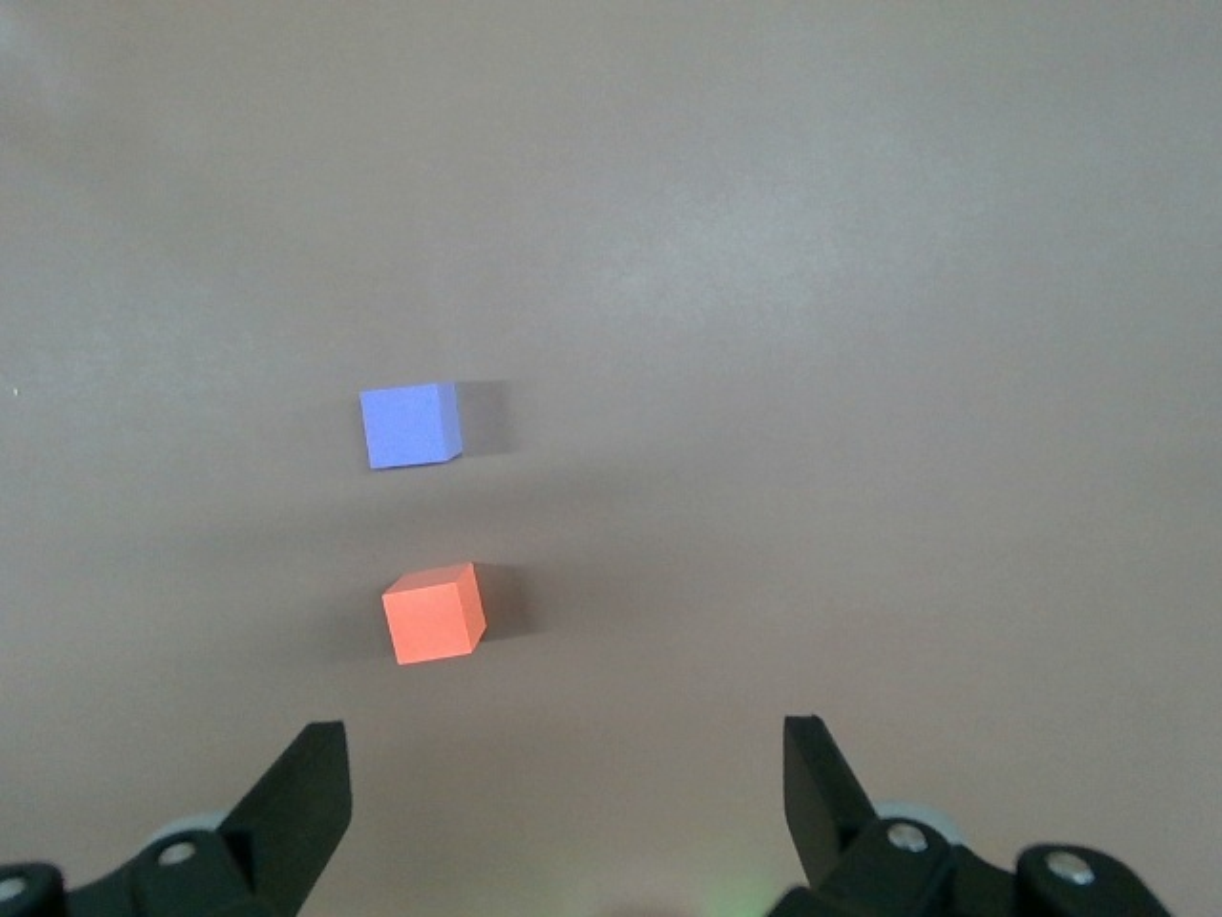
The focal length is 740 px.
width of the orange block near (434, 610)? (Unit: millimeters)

approximately 75mm

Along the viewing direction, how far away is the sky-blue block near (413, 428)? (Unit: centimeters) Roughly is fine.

approximately 57cm

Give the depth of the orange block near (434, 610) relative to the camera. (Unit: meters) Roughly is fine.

approximately 0.59m

